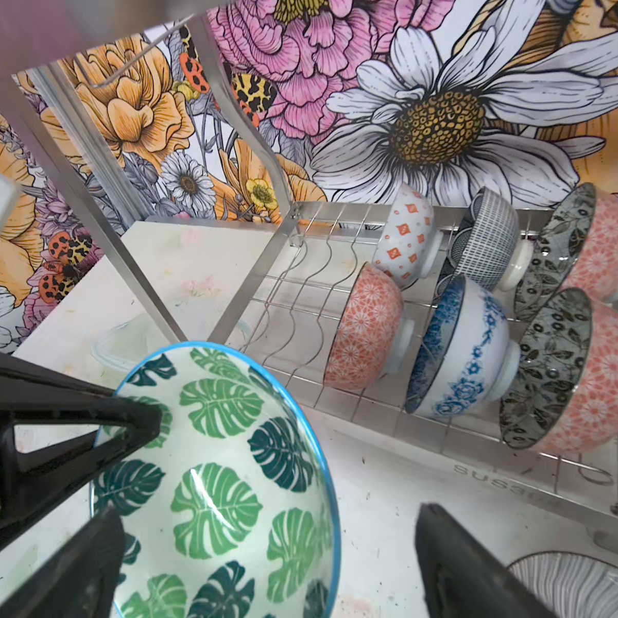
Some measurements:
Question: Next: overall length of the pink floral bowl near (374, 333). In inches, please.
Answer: About 3.6 in.

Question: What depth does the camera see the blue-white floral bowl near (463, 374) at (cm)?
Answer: 23.9 cm, roughly.

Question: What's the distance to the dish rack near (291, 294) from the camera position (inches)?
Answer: Around 19.7 in.

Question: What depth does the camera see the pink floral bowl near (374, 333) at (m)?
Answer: About 0.277 m from the camera.

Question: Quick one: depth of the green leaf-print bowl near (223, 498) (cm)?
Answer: 18.1 cm or so.

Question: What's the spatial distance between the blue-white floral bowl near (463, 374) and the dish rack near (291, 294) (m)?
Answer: About 0.290 m, straight-line.

